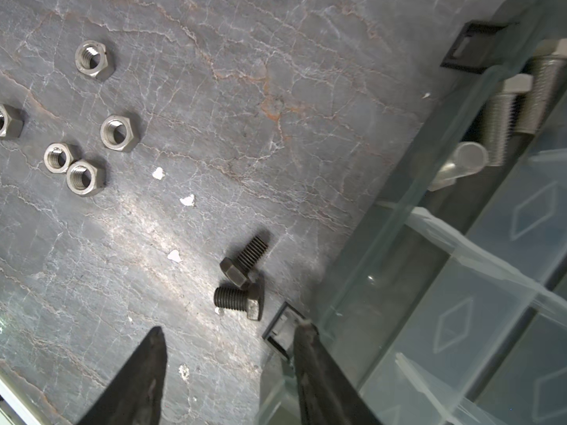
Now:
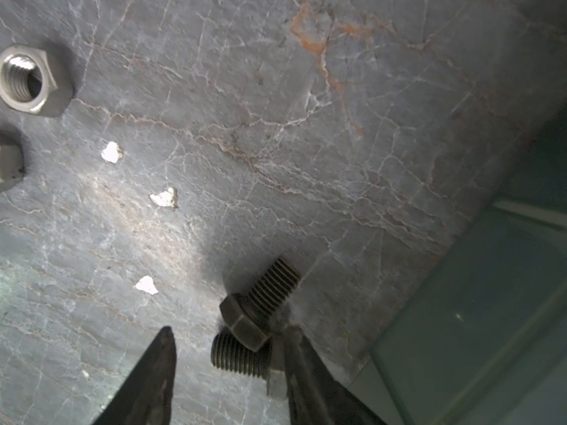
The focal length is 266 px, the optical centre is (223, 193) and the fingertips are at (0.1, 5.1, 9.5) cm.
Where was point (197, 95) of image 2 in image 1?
[209, 142]
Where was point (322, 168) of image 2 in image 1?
[280, 183]
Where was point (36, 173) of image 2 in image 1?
[112, 185]
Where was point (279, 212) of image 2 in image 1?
[256, 209]
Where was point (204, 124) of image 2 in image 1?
[213, 158]
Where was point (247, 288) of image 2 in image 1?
[237, 257]
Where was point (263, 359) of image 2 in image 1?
[244, 296]
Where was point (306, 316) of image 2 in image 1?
[274, 276]
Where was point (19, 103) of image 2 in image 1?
[112, 145]
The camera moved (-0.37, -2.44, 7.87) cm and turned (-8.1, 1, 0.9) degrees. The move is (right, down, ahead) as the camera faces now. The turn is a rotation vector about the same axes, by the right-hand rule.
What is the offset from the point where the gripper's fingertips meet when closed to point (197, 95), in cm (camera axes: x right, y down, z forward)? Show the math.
Match in image 1: (209, 142)
Lens distortion: small
With the camera's turn undone = (209, 142) rotated by (8.1, -1, -0.9) degrees = (203, 102)
Shift in y = 102 − 95 = 7 px, too small to triangulate
Depth by eye ≈ 11.0 cm
Right of the camera ≈ -1.1 cm
Down from the camera ≈ -3.8 cm
Offset = (right, down, depth) − fingertips = (-1.1, -3.8, 11.0) − (0.1, 5.1, 9.5) = (-1.2, -8.9, 1.5) cm
Between the fingers? no
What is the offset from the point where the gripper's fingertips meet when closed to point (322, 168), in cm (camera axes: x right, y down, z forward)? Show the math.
Match in image 1: (280, 183)
Lens distortion: small
With the camera's turn undone = (280, 183) rotated by (8.1, -1, -0.9) degrees = (276, 144)
Shift in x = 276 − 322 = -46 px
Pixels from centre = 276 − 223 = 53 px
Depth = (focal length × move right − pixels from centre × move ahead) / shift = (266 × (-0.37) − 53 × 7.87) / (-46) = (-98.42 − 417.11) / (-46) = -515.53 / (-46) = 11.2 cm
Right of the camera = (x − centre x) × depth / focal length = (322 − 223) × 11.2 / 266 = 4.2 cm
Down from the camera = (y − centre y) × depth / focal length = (168 − 193) × 11.2 / 266 = -1.1 cm
Offset = (right, down, depth) − fingertips = (4.2, -1.1, 11.2) − (0.1, 5.1, 9.5) = (4.1, -6.2, 1.7) cm
Between the fingers? no
